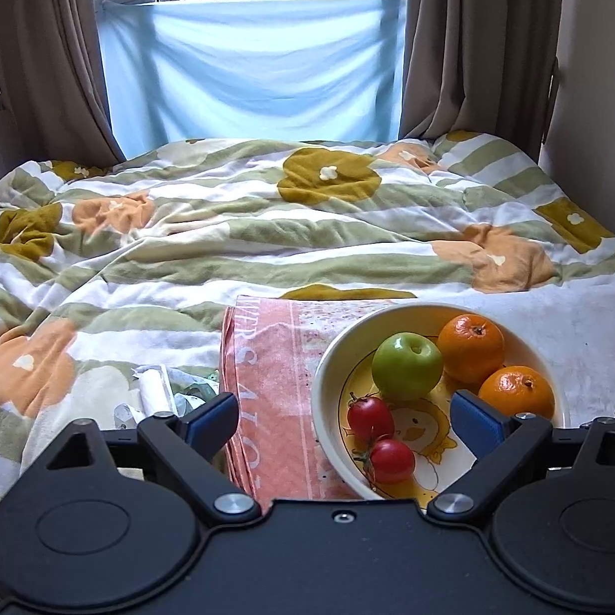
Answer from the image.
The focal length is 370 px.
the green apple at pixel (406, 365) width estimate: 2.1 inches
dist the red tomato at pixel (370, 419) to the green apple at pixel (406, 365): 1.8 inches
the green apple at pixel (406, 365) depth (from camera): 10.2 inches
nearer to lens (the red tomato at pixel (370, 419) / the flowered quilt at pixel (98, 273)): The red tomato
